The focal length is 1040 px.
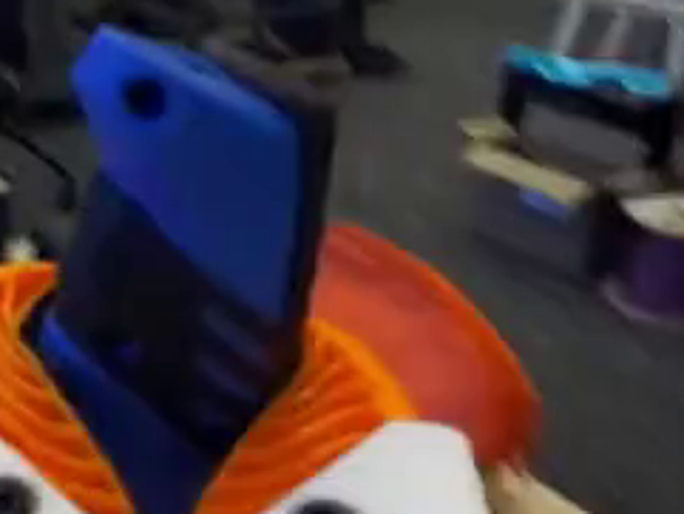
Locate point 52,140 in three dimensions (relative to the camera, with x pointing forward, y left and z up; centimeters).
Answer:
(342.8, 98.0, 39.7)

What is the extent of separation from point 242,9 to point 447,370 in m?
4.04

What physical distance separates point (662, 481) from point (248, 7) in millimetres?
2915

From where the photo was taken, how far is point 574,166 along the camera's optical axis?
3.46 metres

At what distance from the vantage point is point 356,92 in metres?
4.48

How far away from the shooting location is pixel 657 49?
141.77 inches

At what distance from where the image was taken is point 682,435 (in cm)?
252.1

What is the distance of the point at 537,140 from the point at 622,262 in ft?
1.78

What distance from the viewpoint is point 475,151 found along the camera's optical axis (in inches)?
134.05

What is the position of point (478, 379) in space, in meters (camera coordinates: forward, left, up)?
(0.703, -0.085, -0.079)

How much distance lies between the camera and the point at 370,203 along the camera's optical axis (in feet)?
11.27

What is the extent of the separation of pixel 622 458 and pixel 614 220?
995 mm

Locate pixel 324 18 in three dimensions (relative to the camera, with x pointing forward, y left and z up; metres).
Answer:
(4.600, 0.079, 1.049)

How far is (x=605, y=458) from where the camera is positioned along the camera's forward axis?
2385 millimetres

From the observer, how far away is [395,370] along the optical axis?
29.48 inches

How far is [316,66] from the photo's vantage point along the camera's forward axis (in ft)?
15.32
